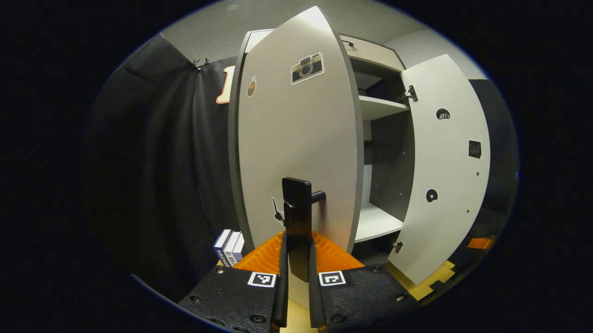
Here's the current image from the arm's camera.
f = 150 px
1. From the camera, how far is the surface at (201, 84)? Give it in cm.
56.8 cm.
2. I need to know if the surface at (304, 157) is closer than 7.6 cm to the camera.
No.
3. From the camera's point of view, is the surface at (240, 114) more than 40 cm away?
No.
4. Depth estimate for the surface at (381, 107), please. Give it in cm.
33.3 cm.
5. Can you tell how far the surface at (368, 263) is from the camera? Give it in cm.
39.0 cm.
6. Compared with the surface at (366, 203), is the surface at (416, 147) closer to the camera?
Yes.
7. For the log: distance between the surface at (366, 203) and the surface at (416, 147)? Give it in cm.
35.9 cm.
